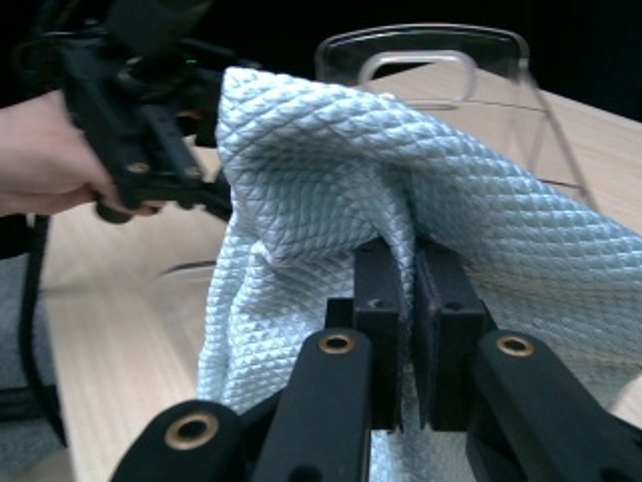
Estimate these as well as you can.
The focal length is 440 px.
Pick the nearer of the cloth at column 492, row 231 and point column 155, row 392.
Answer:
cloth at column 492, row 231
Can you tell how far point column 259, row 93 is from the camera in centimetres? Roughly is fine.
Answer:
8
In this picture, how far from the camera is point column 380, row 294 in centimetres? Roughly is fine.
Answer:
8
